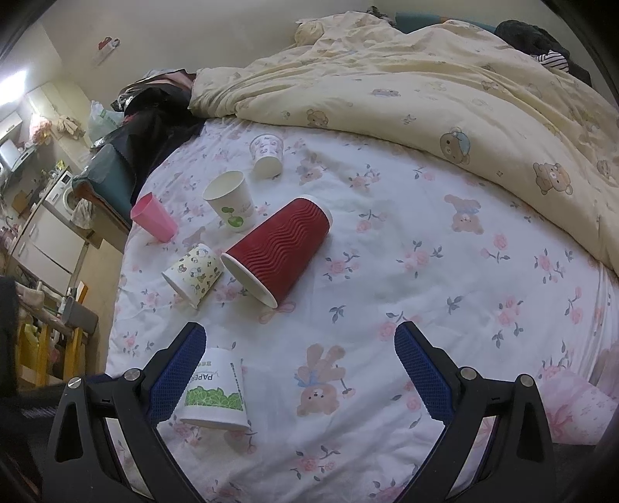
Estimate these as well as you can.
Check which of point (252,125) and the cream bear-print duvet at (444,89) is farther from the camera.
Point (252,125)

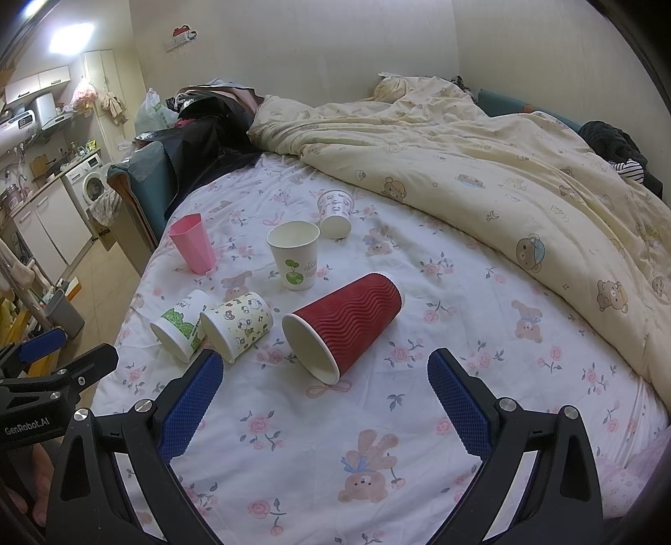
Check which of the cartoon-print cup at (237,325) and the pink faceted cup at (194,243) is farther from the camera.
The pink faceted cup

